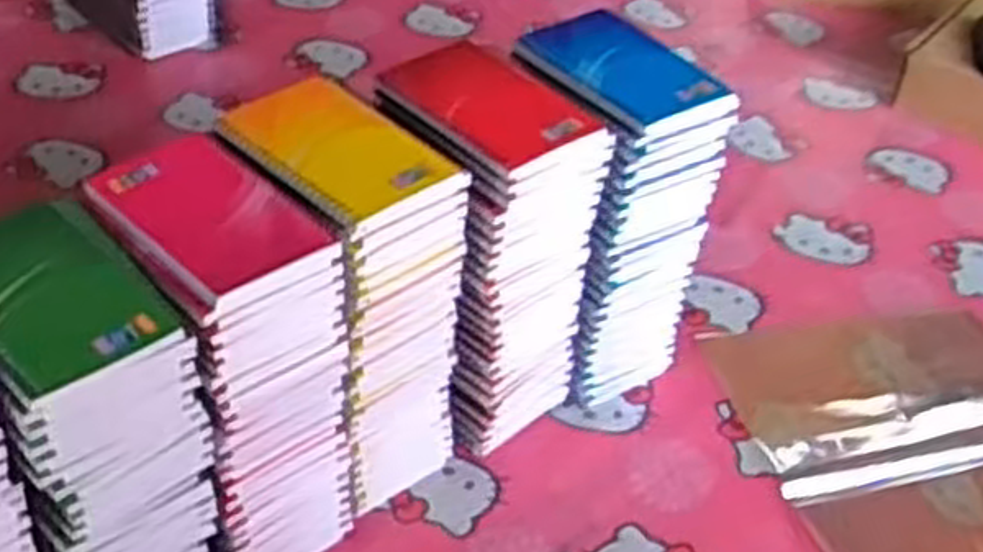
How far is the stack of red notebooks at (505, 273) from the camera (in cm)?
84.4
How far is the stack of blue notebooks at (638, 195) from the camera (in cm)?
88.9
